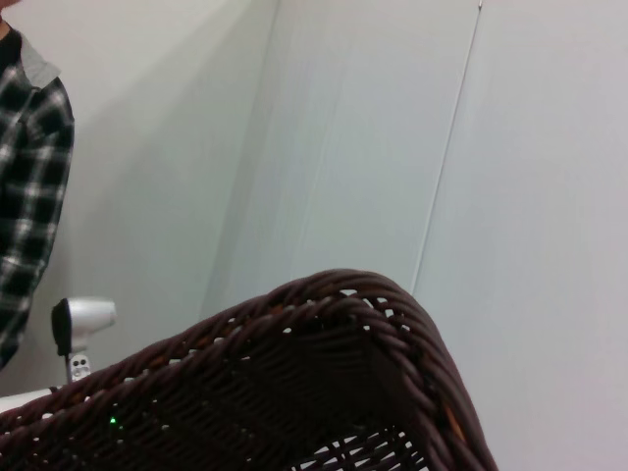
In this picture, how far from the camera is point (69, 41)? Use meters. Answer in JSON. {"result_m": 1.085}
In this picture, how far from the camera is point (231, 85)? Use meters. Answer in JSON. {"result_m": 1.199}
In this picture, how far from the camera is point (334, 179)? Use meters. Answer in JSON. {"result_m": 0.872}
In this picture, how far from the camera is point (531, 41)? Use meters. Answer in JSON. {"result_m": 0.610}
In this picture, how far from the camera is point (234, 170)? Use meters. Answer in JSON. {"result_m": 1.219}
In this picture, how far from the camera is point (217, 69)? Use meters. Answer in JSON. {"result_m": 1.188}
